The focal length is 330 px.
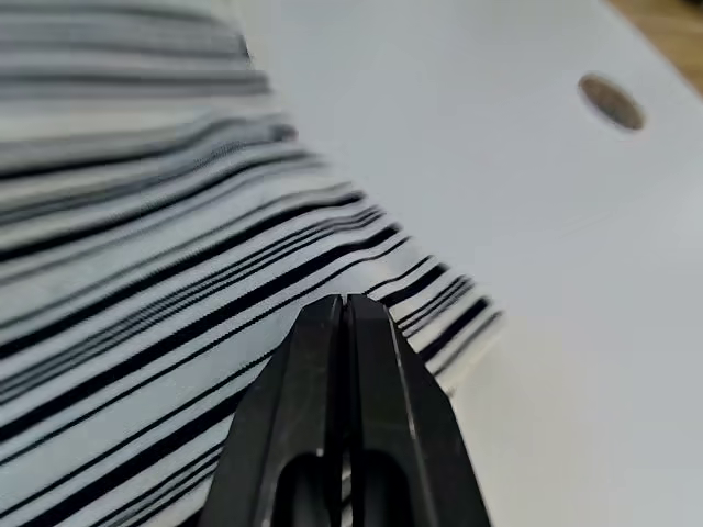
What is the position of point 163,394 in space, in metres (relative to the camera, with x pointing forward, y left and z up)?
(0.086, 0.048, -0.029)

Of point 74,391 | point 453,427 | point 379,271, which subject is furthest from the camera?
point 379,271

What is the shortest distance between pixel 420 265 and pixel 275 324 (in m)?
0.055

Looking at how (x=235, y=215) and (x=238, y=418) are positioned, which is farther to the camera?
(x=235, y=215)

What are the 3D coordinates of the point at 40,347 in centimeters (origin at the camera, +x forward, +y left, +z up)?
(8.4, 7.9, -1.6)

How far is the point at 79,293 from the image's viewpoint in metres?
0.091

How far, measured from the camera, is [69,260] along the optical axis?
0.308 ft

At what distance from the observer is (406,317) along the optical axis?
4.32 inches

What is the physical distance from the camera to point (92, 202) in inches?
4.01

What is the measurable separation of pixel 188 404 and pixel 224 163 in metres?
0.080

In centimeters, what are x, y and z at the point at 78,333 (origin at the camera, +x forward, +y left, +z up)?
(8.7, 7.1, -1.3)

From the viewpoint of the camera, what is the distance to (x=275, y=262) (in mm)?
108

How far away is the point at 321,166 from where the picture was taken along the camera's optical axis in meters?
0.128

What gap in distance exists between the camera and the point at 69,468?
0.076 m

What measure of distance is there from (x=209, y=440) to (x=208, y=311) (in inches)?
1.36

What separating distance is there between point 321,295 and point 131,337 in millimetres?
53

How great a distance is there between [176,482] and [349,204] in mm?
97

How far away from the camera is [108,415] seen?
8.2 centimetres

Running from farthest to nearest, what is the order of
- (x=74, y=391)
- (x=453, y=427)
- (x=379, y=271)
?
(x=379, y=271)
(x=74, y=391)
(x=453, y=427)

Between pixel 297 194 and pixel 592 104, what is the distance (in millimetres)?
213

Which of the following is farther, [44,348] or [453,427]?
[44,348]

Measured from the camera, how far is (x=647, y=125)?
0.221m

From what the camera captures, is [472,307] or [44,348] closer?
[44,348]
